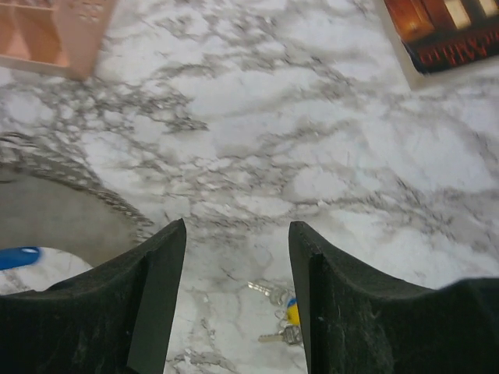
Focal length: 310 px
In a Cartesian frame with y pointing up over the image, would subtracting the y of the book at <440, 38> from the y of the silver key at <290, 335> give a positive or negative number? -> Negative.
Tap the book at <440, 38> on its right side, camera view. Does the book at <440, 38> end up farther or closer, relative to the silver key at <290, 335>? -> Closer.
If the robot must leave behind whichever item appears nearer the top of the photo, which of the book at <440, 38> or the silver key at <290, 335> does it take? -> The silver key.
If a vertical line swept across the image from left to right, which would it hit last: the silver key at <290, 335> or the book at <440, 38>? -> The book.
